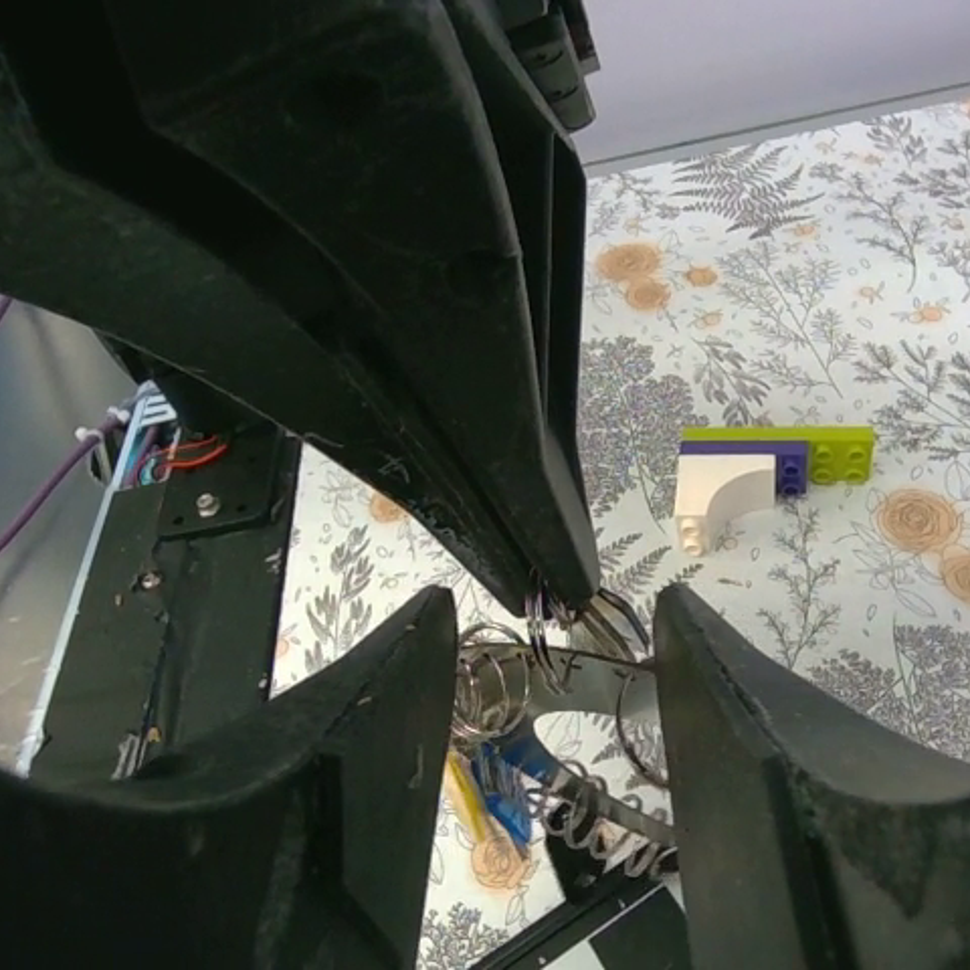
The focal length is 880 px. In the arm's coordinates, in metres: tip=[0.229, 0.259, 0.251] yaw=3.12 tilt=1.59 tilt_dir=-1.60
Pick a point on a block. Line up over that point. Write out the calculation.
Block: pixel (724, 483)
Going straight down, the gripper lands at: (553, 602)
Gap right in the image ≈ 0.046 m
Gap up in the image ≈ 0.203 m
Image right, in the arm's axes = (cos(yaw), sin(yaw)) = (cos(3.12), sin(3.12)) = (-1.000, 0.022)
Image up, in the arm's axes = (-sin(yaw), cos(yaw)) = (-0.022, -1.000)
Move = gap right × image right + gap up × image up = 0.046 × (-1.000, 0.022) + 0.203 × (-0.022, -1.000) = (-0.050, -0.202) m
New position = tip + move = (0.229, 0.259) + (-0.050, -0.202) = (0.179, 0.057) m
Distance to move = √((-0.050)² + (-0.202)²) = 0.208 m
Lined up already (within 0.02 m)? 0.208 ≥ 0.02, so no
